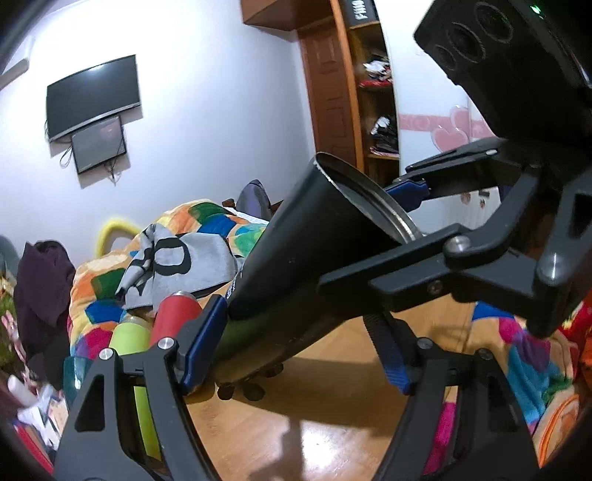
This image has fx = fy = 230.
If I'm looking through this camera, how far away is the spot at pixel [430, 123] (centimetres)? 103.5 cm.
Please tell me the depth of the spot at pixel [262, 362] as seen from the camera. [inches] 4.8 in.
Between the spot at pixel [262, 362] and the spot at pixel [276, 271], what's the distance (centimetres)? 7.0 cm.
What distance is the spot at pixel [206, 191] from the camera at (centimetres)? 177.8 cm.
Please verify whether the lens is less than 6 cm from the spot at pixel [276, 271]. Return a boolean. False
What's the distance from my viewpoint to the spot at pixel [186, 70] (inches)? 50.9 in.
